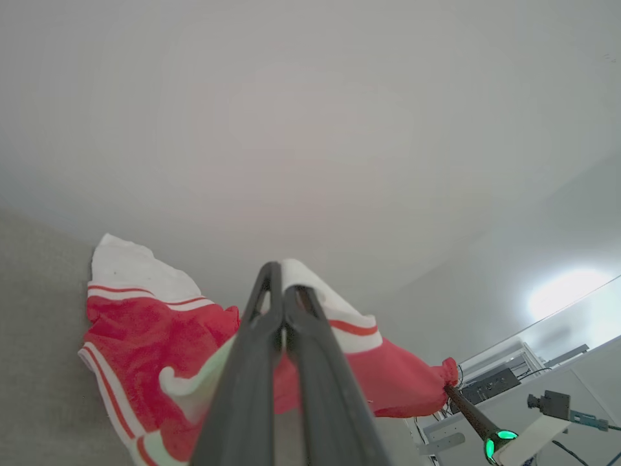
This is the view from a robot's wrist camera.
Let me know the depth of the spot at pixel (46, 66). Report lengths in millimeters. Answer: 295 millimeters
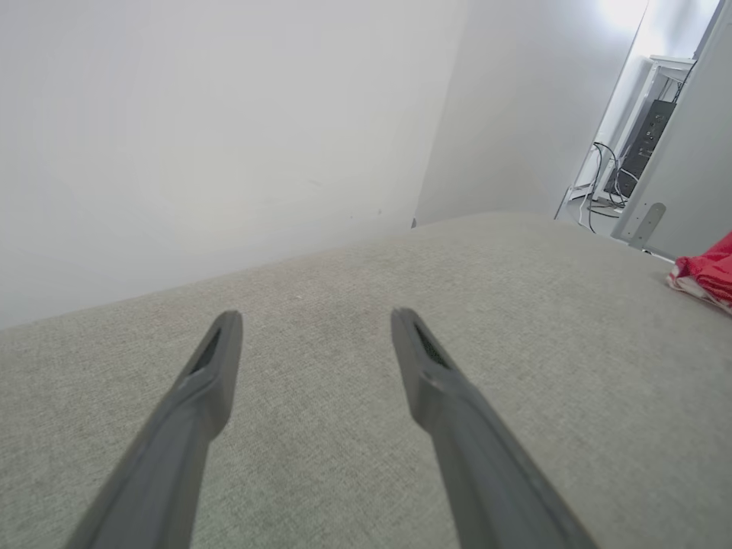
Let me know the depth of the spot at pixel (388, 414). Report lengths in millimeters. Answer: 199 millimeters
